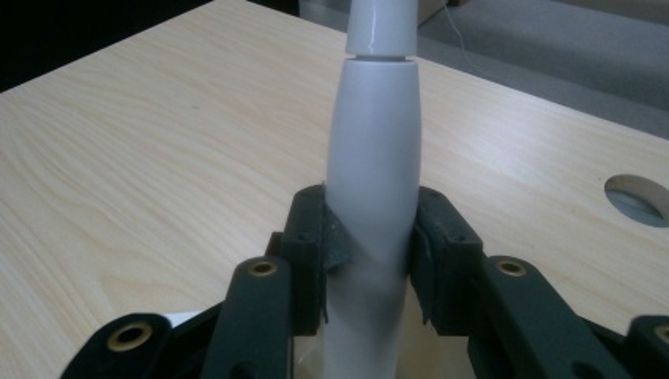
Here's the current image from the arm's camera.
Question: From the camera's point of view, is pixel 131,281 or pixel 29,199 farther away?
Answer: pixel 29,199

Question: What's the camera depth reading for the white electric toothbrush at pixel 373,166?
Answer: 8.4 cm

Question: Give the depth of pixel 240,232 relative to the camera.
Answer: 24.2 cm

Question: For this image, determine the depth of pixel 387,116.
Answer: 8.1 cm

Question: Depth reading at pixel 480,299?
Answer: 7.1 cm

Question: What's the range from the camera to pixel 666,236?
Answer: 24.1 cm

Question: how far pixel 240,232 from the white electric toothbrush at pixel 373,166
Answer: 17.9 cm

